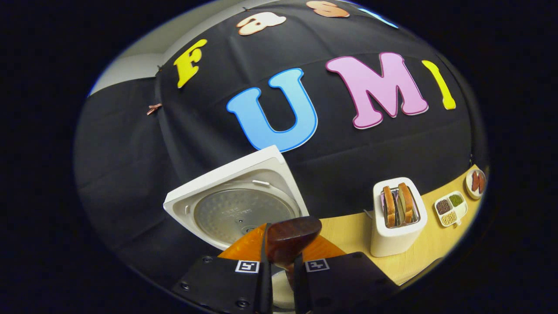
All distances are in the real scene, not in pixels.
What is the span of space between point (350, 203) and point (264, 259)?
1.812 ft

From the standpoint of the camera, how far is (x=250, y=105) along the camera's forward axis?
0.478 metres

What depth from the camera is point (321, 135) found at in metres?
0.457

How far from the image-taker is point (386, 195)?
228 mm

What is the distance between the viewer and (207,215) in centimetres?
19.9

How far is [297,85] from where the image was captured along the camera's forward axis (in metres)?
0.413

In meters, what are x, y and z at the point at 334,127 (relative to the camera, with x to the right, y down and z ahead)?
(0.183, -0.126, 0.436)

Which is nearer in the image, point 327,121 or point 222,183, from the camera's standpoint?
point 222,183

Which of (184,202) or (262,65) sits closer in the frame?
(184,202)

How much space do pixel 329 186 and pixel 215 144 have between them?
20.71 inches

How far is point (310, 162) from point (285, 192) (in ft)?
1.041

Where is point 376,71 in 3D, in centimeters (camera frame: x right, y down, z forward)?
(34.5, -35.9, 30.4)

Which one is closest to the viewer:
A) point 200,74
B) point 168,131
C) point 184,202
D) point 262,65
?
point 184,202

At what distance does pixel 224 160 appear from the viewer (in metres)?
0.596

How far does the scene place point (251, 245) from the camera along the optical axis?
0.294ft

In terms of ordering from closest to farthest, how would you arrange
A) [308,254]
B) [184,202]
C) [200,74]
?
[308,254] → [184,202] → [200,74]

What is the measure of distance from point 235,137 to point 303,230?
0.544 meters

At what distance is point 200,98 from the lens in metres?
0.521

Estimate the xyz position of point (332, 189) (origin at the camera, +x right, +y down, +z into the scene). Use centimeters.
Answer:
(20.7, 13.1, 51.3)

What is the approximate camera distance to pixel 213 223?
8.25 inches

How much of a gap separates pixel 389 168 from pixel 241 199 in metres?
0.528

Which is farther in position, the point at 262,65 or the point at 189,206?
the point at 262,65

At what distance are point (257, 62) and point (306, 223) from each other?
0.593 meters
